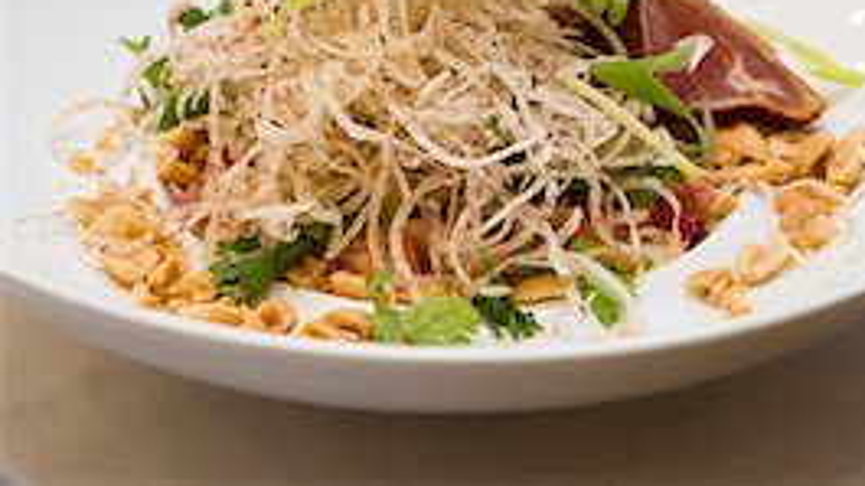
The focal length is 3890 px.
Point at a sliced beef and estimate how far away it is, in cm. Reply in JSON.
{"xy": [723, 63], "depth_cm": 99.5}
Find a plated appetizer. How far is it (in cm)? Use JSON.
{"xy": [452, 119], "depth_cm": 94.9}
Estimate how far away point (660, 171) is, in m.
0.968
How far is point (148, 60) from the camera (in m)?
0.991
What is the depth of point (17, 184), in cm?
96.3
